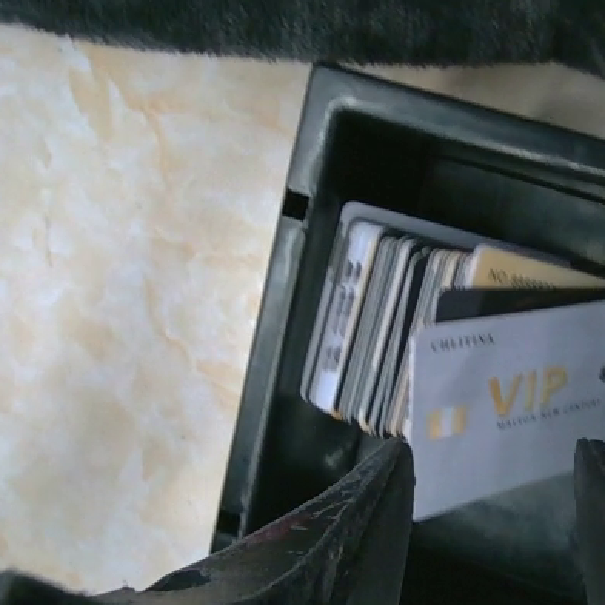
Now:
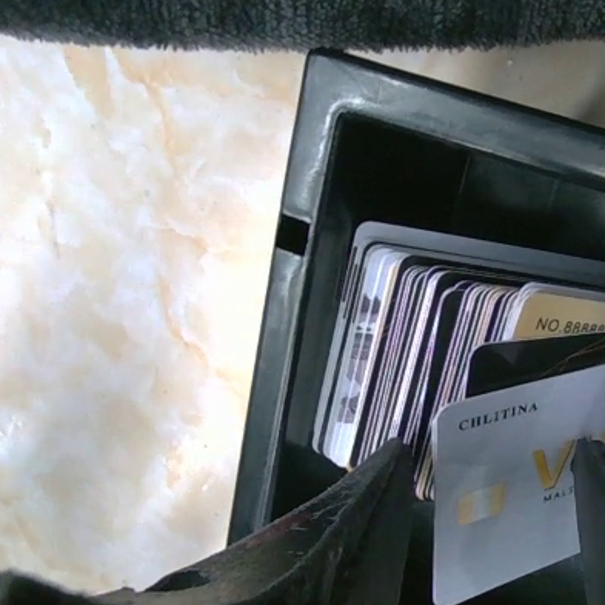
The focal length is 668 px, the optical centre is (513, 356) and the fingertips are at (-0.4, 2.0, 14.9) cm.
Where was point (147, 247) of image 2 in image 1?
[137, 253]
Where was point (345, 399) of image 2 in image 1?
[330, 350]
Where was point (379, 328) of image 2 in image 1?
[360, 288]
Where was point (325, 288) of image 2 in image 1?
[317, 256]
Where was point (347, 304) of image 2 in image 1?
[333, 269]
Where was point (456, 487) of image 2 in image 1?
[427, 403]
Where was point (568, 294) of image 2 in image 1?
[514, 253]
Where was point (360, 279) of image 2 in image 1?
[346, 248]
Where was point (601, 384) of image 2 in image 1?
[543, 326]
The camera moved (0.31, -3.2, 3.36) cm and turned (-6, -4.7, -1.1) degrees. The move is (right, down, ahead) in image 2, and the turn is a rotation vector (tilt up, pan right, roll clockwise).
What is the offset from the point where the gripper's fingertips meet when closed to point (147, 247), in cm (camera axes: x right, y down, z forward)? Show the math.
Match in image 1: (137, 253)
Lens distortion: small
Corrected for the turn = (137, 253) rotated by (6, 4.7, 1.1) degrees = (202, 179)
Disparity in y = 179 − 247 = -68 px
Pixels from centre = 179 − 356 = -177 px
Depth = (focal length × move down − pixels from centre × move ahead) / disparity = (668 × (-3.2) − (-177) × 3.36) / (-68) = (-2137.6 − (-594.72)) / (-68) = -1542.88 / (-68) = 22.7 cm
Right of the camera ≈ -12.6 cm
Down from the camera ≈ -3.8 cm
Offset = (right, down, depth) − fingertips = (-12.6, -3.8, 22.7) − (-0.4, 2.0, 14.9) = (-12.2, -5.8, 7.8) cm
Between the fingers? no
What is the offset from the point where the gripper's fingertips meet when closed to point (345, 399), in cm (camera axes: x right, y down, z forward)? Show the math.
Match in image 1: (330, 350)
Lens distortion: small
Corrected for the turn = (330, 350) rotated by (6, 4.7, 1.1) degrees = (388, 277)
Disparity in y = 277 − 399 = -122 px
Pixels from centre = 277 − 356 = -79 px
Depth = (focal length × move down − pixels from centre × move ahead) / disparity = (668 × (-3.2) − (-79) × 3.36) / (-122) = (-2137.6 − (-265.44)) / (-122) = -1872.16 / (-122) = 15.3 cm
Right of the camera = (x − centre x) × depth / focal length = (345 − 513) × 15.3 / 668 = -3.8 cm
Down from the camera = (y − centre y) × depth / focal length = (399 − 356) × 15.3 / 668 = 1.0 cm
Offset = (right, down, depth) − fingertips = (-3.8, 1.0, 15.3) − (-0.4, 2.0, 14.9) = (-3.4, -1.0, 0.4) cm
Between the fingers? maybe
